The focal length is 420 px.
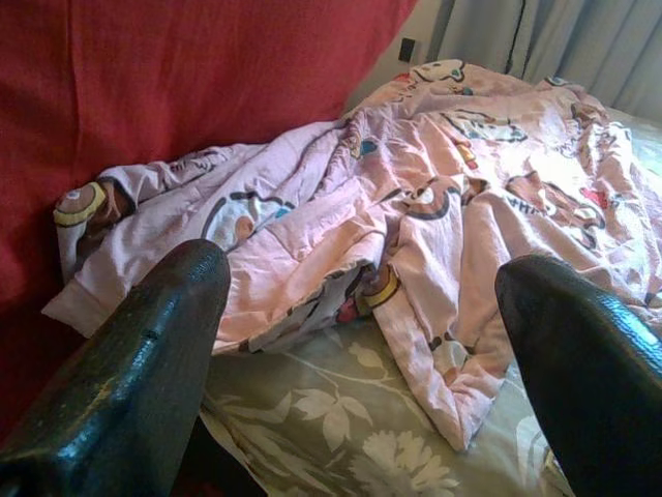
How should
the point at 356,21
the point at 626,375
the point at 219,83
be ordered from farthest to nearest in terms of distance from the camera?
the point at 356,21 > the point at 219,83 > the point at 626,375

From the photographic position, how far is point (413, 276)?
1.603ft

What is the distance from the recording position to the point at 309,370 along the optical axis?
1.559ft

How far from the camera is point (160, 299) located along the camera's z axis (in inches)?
2.81

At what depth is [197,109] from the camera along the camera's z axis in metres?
0.540

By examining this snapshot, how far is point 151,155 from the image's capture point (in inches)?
20.98

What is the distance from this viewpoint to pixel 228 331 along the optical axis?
0.450 metres

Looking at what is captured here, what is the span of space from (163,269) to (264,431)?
476 mm

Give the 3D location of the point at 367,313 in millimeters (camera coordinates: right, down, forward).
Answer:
(45, 72, 509)

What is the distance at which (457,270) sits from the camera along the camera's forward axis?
0.533m

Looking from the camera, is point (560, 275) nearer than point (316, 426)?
Yes

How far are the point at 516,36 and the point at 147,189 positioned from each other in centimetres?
143.7

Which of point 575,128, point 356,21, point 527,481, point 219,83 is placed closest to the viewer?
point 527,481

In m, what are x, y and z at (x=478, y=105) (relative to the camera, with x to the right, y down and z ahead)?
(0.399, -0.400, 1.118)

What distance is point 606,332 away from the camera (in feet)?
0.214

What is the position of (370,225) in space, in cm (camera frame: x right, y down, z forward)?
(4.9, -3.4, 50.9)

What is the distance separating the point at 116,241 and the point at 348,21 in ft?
1.562

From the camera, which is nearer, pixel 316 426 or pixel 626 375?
pixel 626 375

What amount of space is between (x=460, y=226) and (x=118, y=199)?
432 mm

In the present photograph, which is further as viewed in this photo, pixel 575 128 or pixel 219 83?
pixel 575 128

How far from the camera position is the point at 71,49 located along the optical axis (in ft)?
1.126

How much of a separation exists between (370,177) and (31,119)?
1.704 feet

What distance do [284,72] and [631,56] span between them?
4.293ft
